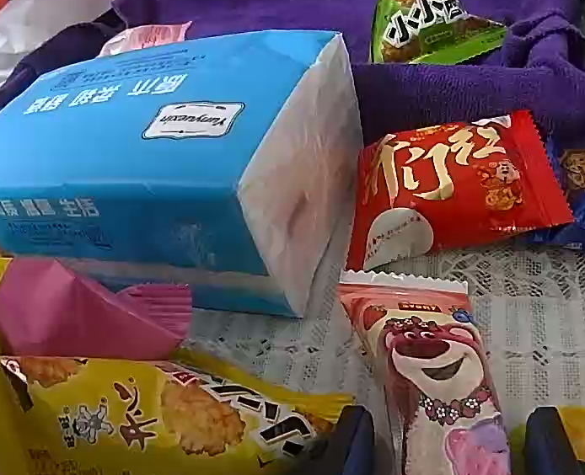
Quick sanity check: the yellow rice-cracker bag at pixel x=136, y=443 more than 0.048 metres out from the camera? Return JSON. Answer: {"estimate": true}
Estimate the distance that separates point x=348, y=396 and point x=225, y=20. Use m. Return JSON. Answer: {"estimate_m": 0.326}
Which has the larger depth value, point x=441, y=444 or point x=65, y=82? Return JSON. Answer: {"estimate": "point x=65, y=82"}
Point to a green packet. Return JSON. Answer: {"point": [431, 9]}
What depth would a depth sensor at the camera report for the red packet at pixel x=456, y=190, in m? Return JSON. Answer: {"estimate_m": 0.144}
